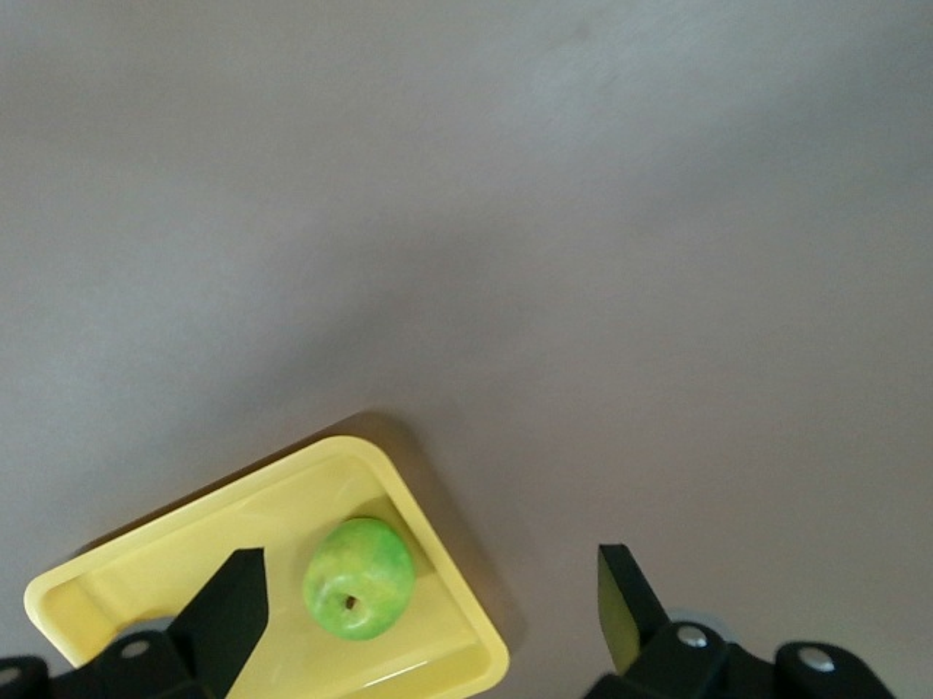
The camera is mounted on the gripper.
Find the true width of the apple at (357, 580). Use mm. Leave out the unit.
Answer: 81
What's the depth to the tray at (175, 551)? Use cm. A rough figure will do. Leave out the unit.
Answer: 46
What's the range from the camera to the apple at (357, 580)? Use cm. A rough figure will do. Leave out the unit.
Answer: 39
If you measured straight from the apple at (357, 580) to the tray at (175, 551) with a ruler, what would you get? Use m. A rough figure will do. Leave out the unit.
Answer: 0.18
